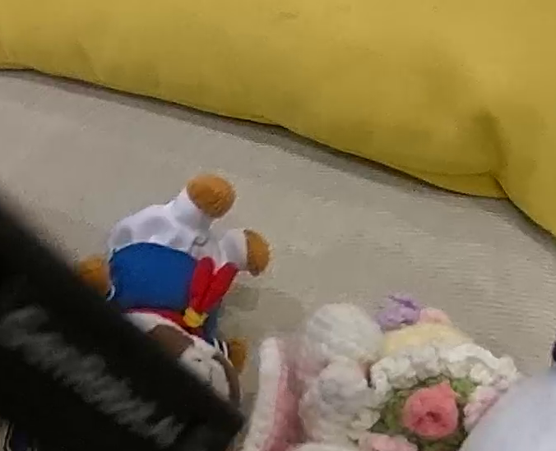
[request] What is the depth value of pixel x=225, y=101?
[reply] roughly 28.6 cm
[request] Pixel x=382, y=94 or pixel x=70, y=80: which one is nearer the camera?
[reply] pixel x=382, y=94
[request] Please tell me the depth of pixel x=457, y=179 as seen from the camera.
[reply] roughly 26.6 cm
